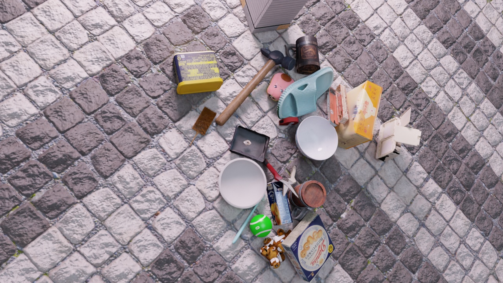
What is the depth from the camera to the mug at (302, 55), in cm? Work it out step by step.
Edges: (304, 35), (304, 74)
Actual size parallel to the image plane ~ 13.4 cm
Size in pixels = 74 - 35 = 39 px
Focal length ~ 360 px
Depth = focal length * actual size / size in pixels = 360 * 13.4 / 39 = 123.7 cm
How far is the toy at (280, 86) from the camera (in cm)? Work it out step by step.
Edges: (287, 74), (269, 96)
Actual size parallel to the image plane ~ 9.6 cm
Size in pixels = sqrt((287 - 269)**2 + (96 - 74)**2) = 28 px
Depth = focal length * actual size / size in pixels = 360 * 9.6 / 28 = 123.4 cm
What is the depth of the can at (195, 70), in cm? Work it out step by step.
Edges: (173, 70), (219, 70)
Actual size parallel to the image plane ~ 13.9 cm
Size in pixels = 219 - 173 = 46 px
Depth = focal length * actual size / size in pixels = 360 * 13.9 / 46 = 108.8 cm
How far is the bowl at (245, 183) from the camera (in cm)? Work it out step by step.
Edges: (242, 157), (242, 208)
Actual size parallel to the image plane ~ 15.3 cm
Size in pixels = 208 - 157 = 51 px
Depth = focal length * actual size / size in pixels = 360 * 15.3 / 51 = 108.0 cm
